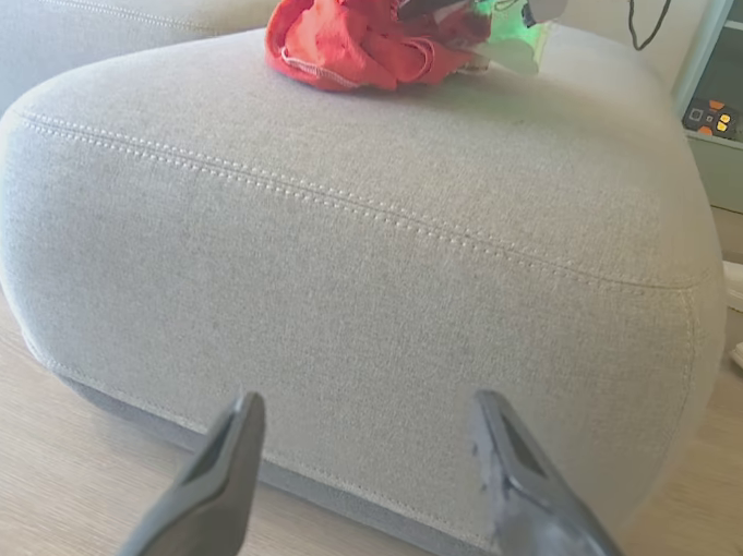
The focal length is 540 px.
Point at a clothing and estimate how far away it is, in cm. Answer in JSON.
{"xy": [363, 39], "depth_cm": 37.8}
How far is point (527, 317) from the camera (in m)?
0.31
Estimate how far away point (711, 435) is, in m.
0.72
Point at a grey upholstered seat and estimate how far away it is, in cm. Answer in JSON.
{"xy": [363, 250], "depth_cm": 32.4}
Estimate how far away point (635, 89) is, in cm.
56.0
